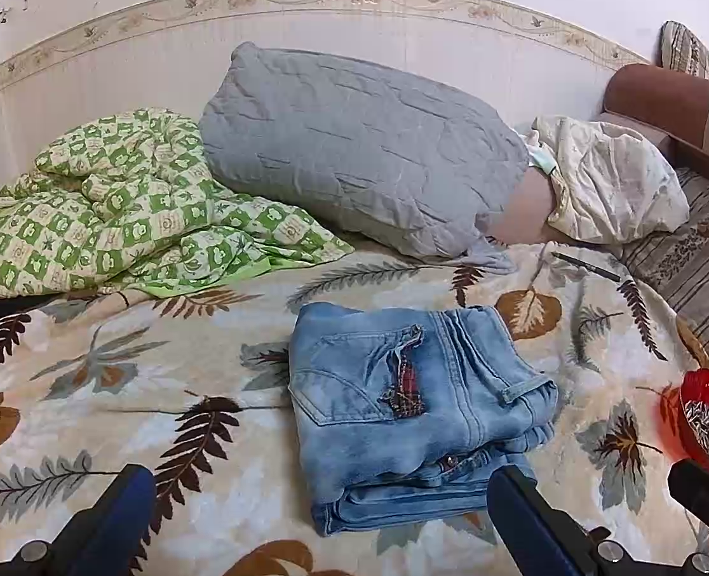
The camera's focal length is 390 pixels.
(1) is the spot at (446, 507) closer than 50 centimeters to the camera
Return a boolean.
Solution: True
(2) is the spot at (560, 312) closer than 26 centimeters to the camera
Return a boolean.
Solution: False
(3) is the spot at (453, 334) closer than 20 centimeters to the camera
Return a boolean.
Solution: False
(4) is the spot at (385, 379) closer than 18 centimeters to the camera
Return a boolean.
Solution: False
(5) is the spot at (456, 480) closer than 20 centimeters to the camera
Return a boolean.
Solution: False
